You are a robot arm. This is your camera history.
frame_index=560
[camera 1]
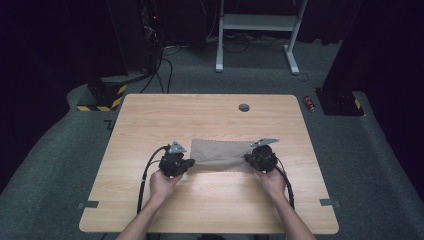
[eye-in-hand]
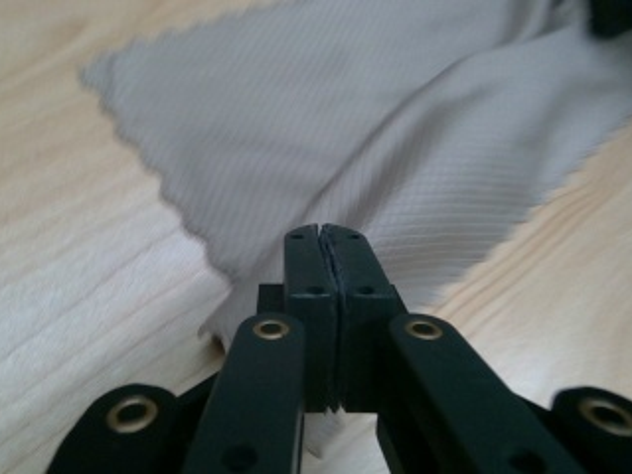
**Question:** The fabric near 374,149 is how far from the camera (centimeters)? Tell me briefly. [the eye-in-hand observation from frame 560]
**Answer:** Roughly 15 cm.

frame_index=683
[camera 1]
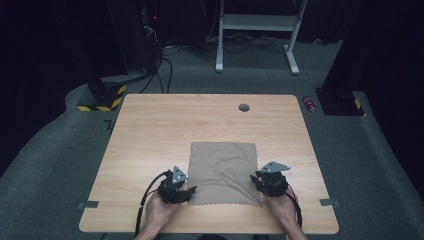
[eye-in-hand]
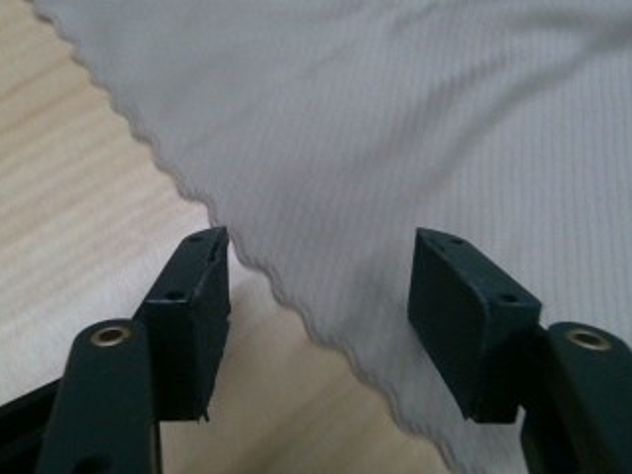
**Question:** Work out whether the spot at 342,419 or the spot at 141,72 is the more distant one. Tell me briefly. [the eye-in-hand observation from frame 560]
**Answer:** The spot at 141,72.

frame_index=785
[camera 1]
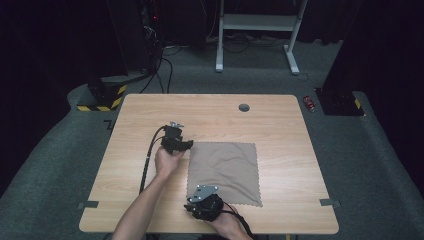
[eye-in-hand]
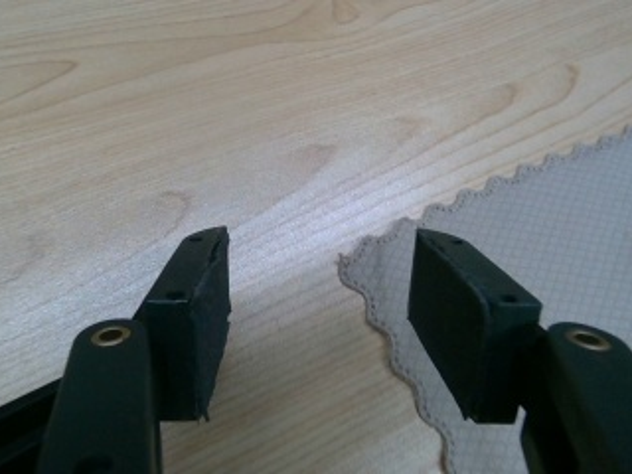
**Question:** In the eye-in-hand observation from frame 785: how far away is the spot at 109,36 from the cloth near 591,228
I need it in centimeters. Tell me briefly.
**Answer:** That's roughly 18 cm.

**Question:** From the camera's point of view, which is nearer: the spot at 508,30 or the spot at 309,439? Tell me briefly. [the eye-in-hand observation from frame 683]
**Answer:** Closer: the spot at 309,439

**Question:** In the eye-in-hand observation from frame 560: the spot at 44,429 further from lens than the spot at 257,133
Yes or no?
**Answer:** no

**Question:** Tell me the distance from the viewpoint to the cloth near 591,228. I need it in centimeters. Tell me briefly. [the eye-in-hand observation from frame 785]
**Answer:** Estimated at 15 cm.

